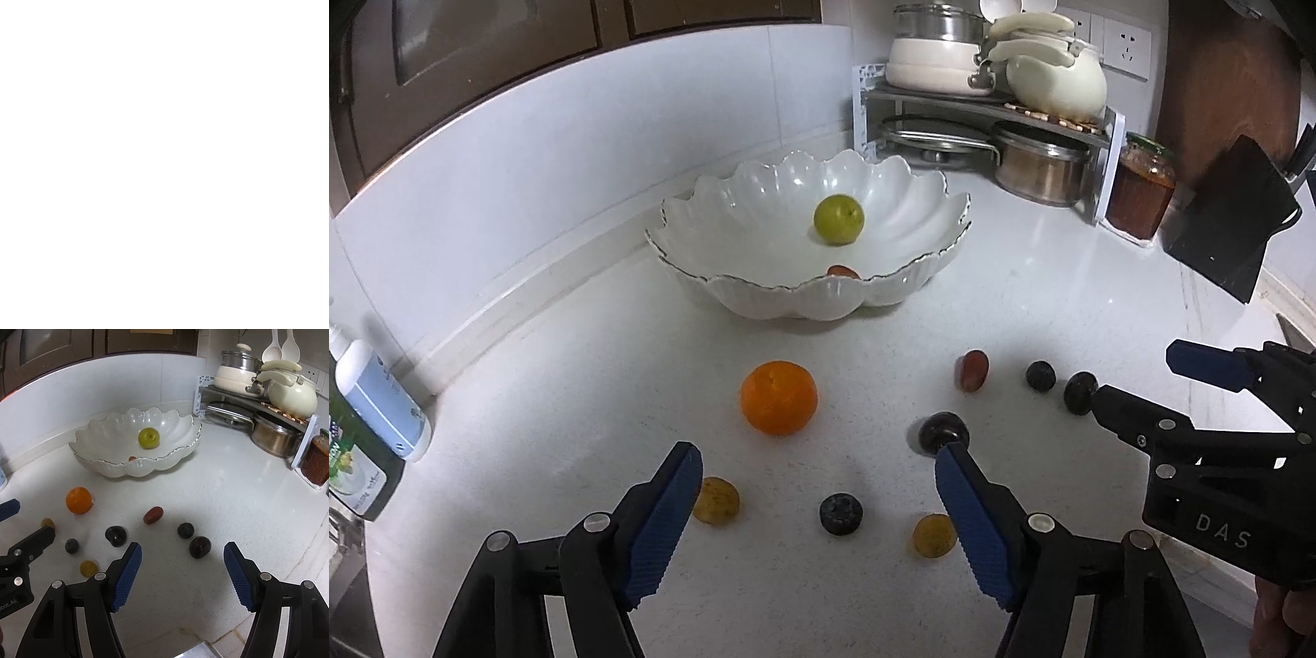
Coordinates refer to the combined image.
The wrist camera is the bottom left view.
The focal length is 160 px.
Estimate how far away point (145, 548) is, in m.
0.199
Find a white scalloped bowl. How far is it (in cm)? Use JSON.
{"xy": [178, 426], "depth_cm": 37.6}
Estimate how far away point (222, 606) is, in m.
0.153
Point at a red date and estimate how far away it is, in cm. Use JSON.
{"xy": [153, 515], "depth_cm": 22.0}
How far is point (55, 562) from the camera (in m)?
0.162
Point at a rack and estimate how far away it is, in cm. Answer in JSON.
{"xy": [257, 403], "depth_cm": 35.4}
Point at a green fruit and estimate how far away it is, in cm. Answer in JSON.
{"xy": [149, 438], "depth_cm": 33.6}
